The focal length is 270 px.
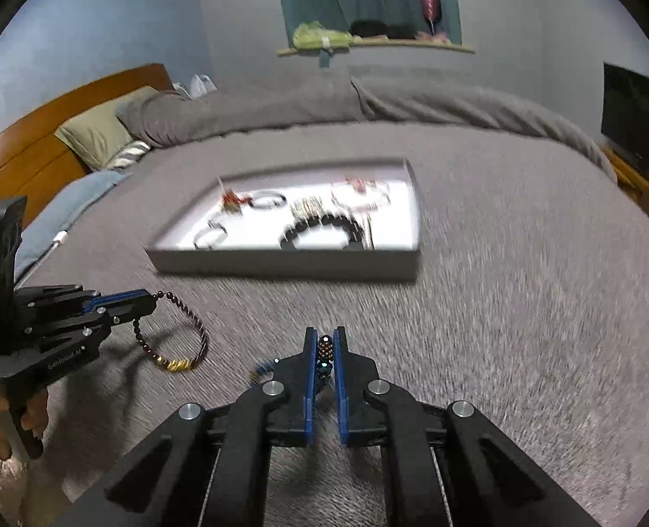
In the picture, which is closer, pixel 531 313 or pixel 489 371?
pixel 489 371

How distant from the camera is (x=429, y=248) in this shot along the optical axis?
0.234 metres

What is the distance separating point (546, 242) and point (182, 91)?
88.09 inches

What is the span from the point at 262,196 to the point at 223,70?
94.05 inches

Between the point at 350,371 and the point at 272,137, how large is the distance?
69.6cm

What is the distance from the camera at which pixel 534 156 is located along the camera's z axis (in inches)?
15.74

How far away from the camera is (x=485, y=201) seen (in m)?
0.286

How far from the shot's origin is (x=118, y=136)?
867 millimetres

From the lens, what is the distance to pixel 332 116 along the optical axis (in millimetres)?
668

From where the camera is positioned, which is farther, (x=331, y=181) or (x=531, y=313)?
(x=331, y=181)

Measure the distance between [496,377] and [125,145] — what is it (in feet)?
4.682

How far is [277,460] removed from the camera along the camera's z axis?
0.388 feet

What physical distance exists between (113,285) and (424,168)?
48.3 centimetres

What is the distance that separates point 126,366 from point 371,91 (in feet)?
2.556

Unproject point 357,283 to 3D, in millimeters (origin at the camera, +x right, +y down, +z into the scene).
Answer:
(26, 16, 214)

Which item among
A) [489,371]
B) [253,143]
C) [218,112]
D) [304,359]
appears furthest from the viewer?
[218,112]

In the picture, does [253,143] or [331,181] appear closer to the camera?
[331,181]

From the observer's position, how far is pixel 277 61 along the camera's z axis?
1786 millimetres

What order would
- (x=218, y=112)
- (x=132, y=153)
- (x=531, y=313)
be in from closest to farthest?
(x=531, y=313), (x=218, y=112), (x=132, y=153)

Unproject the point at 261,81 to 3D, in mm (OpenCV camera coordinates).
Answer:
(-326, -958, 1142)

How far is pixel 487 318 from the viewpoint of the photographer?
0.538ft

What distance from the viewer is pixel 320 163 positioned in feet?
1.156

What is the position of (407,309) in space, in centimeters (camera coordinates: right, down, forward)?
(6.1, 3.3, 18.6)
